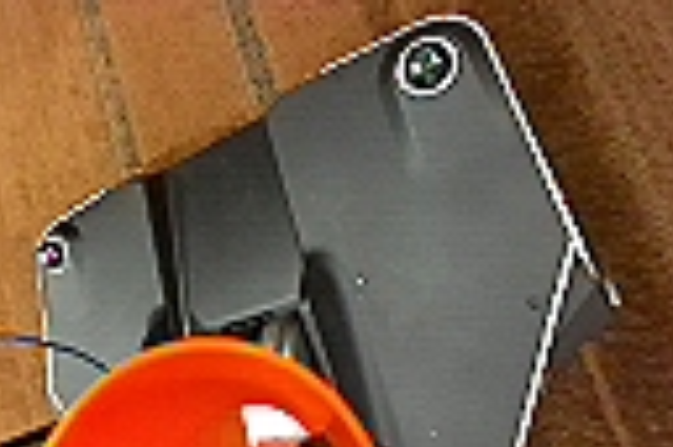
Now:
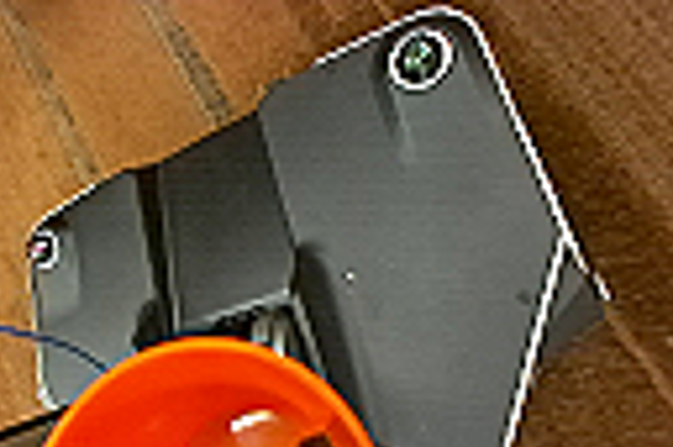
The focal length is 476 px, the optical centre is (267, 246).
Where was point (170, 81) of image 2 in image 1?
[220, 46]
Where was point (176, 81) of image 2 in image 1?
[225, 47]
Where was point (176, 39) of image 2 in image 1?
[233, 2]
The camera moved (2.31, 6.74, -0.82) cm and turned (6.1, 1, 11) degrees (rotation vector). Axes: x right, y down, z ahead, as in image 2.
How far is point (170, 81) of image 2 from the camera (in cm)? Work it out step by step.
In image 1: (220, 46)
Lens distortion: small
With the camera's turn undone = (220, 46) rotated by (-6.1, -1, -11) degrees = (182, 115)
Parallax in y = 115 - 81 = 34 px
Pixels from centre = 115 - 246 = -131 px
Depth = (focal length * move down - pixels from centre * move ahead) / parallax = (476 * 6.74 - (-131) * (-0.82)) / 34 = (3208.24 - 107.42) / 34 = 3100.82 / 34 = 91.2 cm
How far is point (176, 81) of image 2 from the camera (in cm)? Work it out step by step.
In image 1: (225, 47)
Lens distortion: small
With the camera's turn undone = (225, 47) rotated by (-6.1, -1, -11) degrees = (187, 115)
Parallax in y = 115 - 81 = 34 px
Pixels from centre = 115 - 246 = -131 px
Depth = (focal length * move down - pixels from centre * move ahead) / parallax = (476 * 6.74 - (-131) * (-0.82)) / 34 = (3208.24 - 107.42) / 34 = 3100.82 / 34 = 91.2 cm
